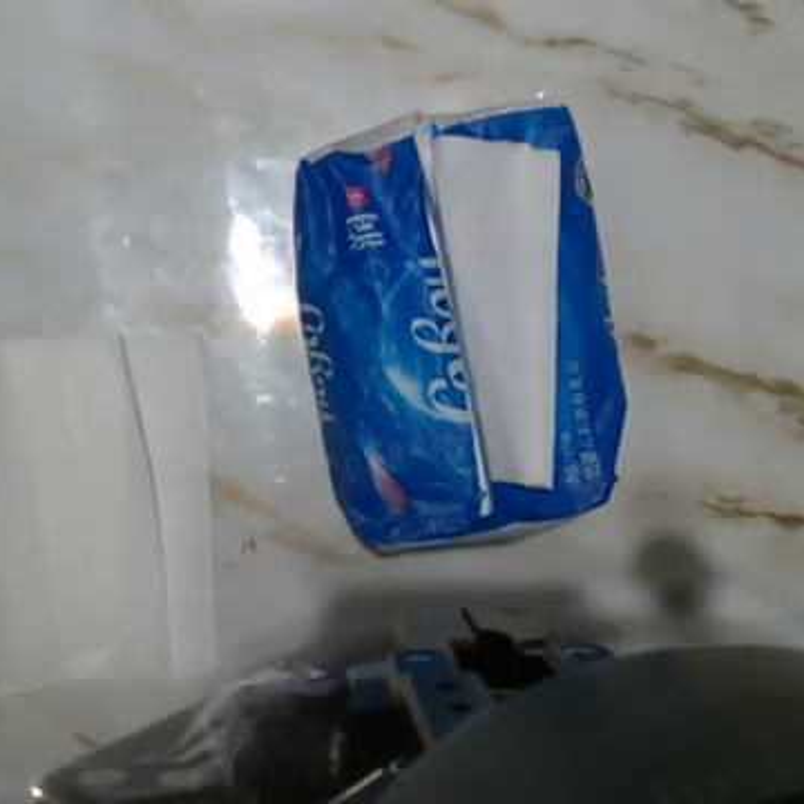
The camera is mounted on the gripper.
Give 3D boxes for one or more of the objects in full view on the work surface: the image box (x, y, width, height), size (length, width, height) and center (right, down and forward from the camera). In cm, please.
1. blue tissue pack: [295, 105, 330, 449]; [14.7, 10.6, 4.4]; [1.8, -2.5, 37.3] cm

